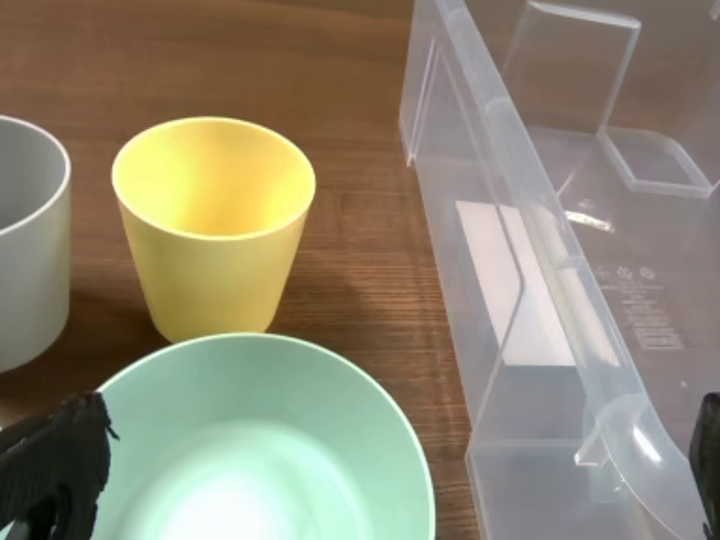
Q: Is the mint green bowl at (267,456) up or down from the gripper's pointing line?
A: Down
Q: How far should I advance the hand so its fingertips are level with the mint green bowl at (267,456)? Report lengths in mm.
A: 102 mm
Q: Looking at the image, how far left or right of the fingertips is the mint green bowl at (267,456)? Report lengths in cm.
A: Left by 5.4 cm
